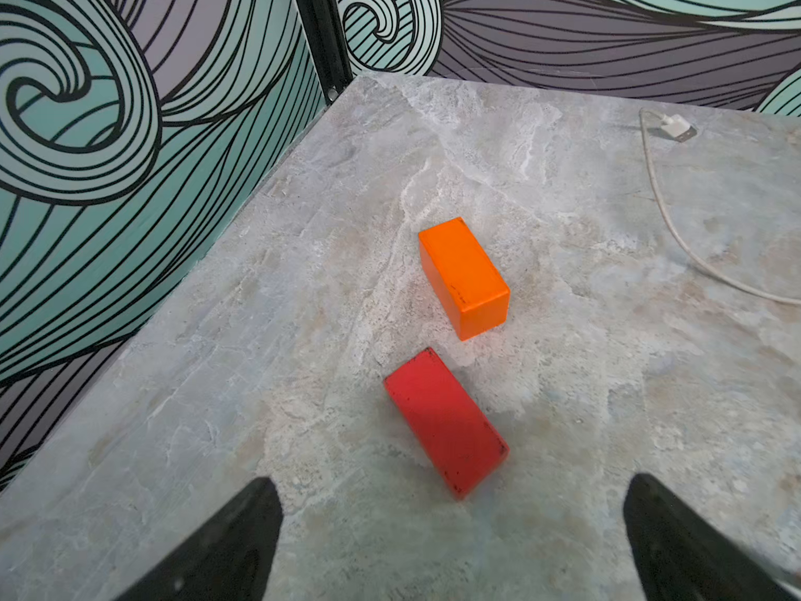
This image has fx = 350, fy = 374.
[request] whats the distance gripper tips -> the orange block at x=461, y=274
A: 9.6 in
B: 4.4 in
[reply] B
[request] Tell me the along-axis distance from the gripper's tips to the red block at x=465, y=446.
A: 0.9 in
B: 1.9 in
[reply] B
